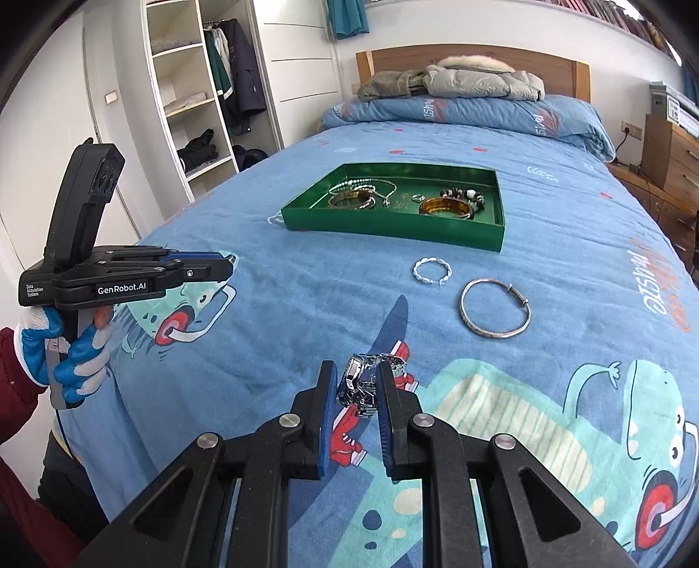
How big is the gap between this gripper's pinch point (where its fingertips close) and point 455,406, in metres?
0.089

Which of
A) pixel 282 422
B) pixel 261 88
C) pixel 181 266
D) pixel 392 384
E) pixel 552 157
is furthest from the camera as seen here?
pixel 261 88

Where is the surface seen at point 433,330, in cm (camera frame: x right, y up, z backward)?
(6.5, -2.7, -21.9)

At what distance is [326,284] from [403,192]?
0.798ft

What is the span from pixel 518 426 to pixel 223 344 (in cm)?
27.6

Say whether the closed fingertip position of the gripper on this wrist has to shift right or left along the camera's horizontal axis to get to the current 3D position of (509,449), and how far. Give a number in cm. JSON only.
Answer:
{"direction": "right", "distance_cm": 4.3}

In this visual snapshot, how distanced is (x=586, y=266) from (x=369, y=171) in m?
0.420

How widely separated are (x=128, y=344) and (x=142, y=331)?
0.034 metres

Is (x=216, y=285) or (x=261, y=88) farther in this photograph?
(x=261, y=88)

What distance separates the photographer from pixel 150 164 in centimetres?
106.7

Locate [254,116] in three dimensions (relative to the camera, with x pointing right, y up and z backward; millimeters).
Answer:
(-659, 1178, -1357)

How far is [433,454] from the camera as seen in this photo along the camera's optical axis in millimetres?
62

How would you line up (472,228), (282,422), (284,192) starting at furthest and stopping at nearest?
(284,192)
(472,228)
(282,422)

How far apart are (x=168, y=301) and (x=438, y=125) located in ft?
4.057

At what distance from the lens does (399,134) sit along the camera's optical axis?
877 mm

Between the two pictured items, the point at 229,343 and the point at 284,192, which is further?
the point at 284,192

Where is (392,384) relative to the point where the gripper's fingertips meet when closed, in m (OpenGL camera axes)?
(0.013, 0.004, 0.031)

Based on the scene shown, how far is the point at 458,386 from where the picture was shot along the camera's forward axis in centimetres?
18.0

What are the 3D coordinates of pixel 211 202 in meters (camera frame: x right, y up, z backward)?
(-0.400, 0.263, -0.634)

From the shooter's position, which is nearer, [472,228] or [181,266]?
[181,266]

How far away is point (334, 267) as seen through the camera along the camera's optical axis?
30.0cm

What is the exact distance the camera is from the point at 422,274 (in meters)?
0.267

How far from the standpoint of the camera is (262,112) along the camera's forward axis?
1.320 m

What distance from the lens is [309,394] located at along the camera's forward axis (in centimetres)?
9.6

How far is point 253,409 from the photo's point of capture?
0.193 metres

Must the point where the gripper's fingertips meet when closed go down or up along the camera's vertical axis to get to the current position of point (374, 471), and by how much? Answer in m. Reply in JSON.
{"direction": "down", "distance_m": 0.076}

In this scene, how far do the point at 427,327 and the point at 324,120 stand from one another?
1540 mm
